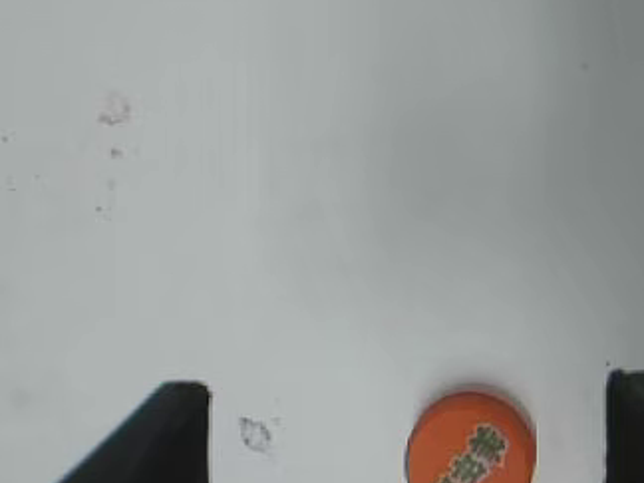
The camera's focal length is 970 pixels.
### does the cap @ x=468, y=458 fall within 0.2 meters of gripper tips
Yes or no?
yes

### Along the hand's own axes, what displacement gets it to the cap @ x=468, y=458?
right by 0.014 meters, then down by 0.058 meters, then forward by 0.077 meters

